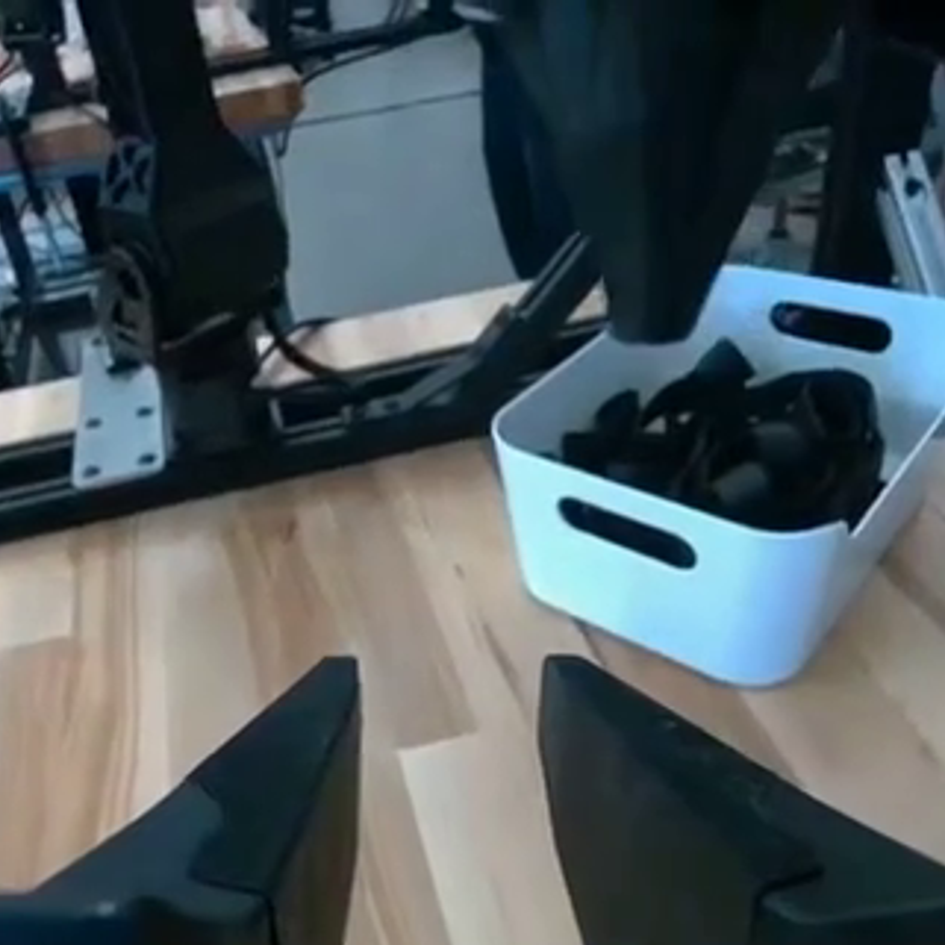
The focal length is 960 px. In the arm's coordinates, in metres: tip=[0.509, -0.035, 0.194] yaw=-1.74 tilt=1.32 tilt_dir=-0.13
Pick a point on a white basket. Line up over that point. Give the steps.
White basket: at (731, 604)
Spot straight below the gripper: below the image
Offset right in the image ~ 0.093 m
Offset up in the image ~ 0.185 m
Image right, in the arm's axes = (cos(yaw), sin(yaw)) = (cos(-1.74), sin(-1.74)) = (-0.168, -0.986)
Image up, in the arm's axes = (-sin(yaw), cos(yaw)) = (0.986, -0.168)
Move = offset right * image right + offset up * image up = 0.093 * (-0.168, -0.986) + 0.185 * (0.986, -0.168) = (0.167, -0.123) m
New position = tip + move = (0.509, -0.035) + (0.167, -0.123) = (0.676, -0.158) m
Length of the move = sqrt(0.167**2 + (-0.123)**2) = 0.207 m
Already lined up (within 0.02 m)? 0.207 >= 0.02, so no
